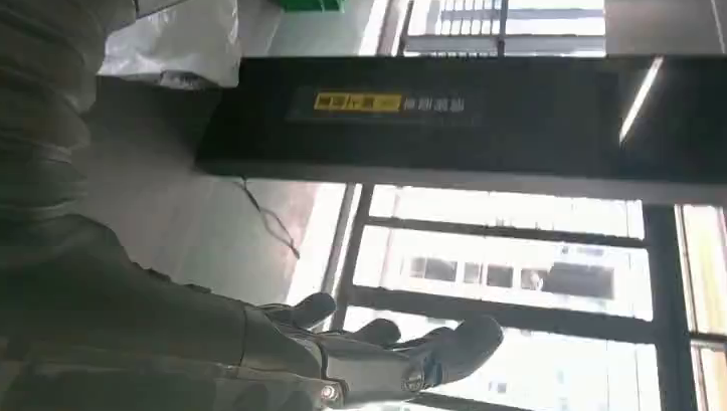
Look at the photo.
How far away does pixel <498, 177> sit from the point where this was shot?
Approximately 402 millimeters

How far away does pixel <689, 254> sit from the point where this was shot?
Approximately 2487 millimeters

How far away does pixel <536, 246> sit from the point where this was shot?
Approximately 2861 millimeters

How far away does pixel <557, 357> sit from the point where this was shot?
Approximately 2505 millimeters

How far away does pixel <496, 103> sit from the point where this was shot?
Approximately 433 millimeters

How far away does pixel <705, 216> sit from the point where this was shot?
Approximately 2541 millimeters

